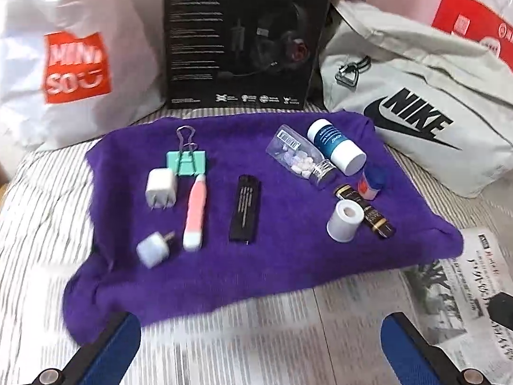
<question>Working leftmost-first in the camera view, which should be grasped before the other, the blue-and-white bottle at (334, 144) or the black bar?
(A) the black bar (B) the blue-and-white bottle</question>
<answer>A</answer>
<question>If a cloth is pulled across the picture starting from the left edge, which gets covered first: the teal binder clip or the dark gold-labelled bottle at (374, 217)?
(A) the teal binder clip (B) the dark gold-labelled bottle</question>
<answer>A</answer>
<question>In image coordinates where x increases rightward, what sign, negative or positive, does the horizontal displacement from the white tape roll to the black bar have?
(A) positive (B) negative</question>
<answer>B</answer>
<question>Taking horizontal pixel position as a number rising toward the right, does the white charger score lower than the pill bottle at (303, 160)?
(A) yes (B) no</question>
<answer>A</answer>
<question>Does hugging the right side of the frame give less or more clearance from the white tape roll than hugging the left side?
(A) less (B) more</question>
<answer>A</answer>
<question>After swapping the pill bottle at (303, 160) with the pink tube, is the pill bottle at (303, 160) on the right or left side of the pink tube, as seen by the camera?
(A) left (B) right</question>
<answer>A</answer>
